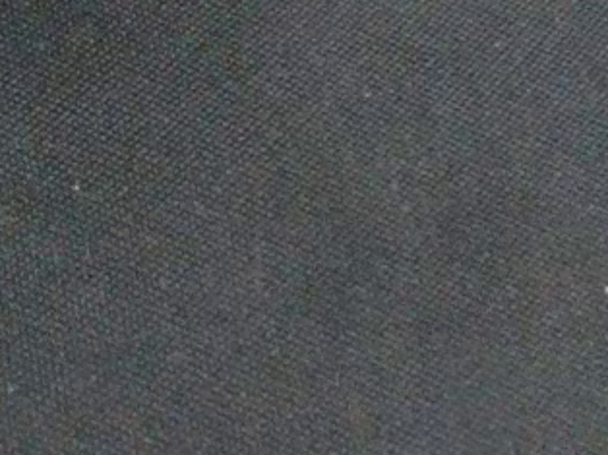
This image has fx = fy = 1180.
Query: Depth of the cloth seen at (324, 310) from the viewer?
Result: about 13.4cm
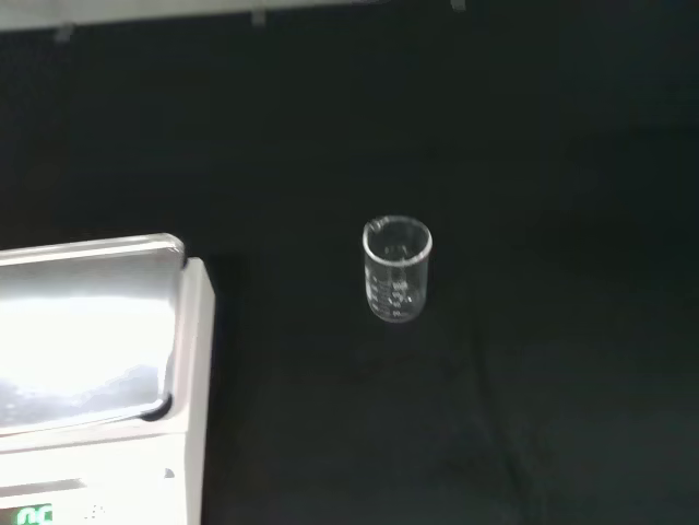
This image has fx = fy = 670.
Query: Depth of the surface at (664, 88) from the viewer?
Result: about 74.5cm
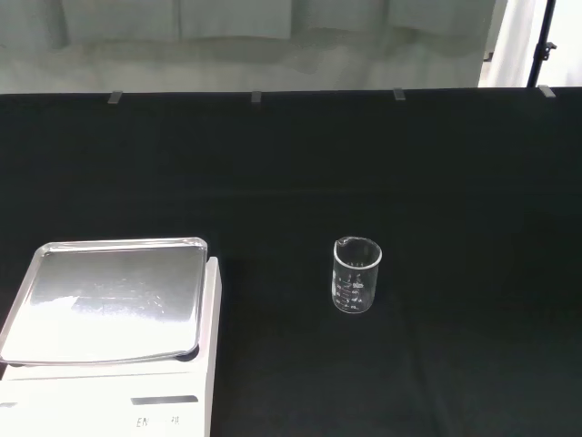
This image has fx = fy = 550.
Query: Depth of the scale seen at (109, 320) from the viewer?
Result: about 54.0cm
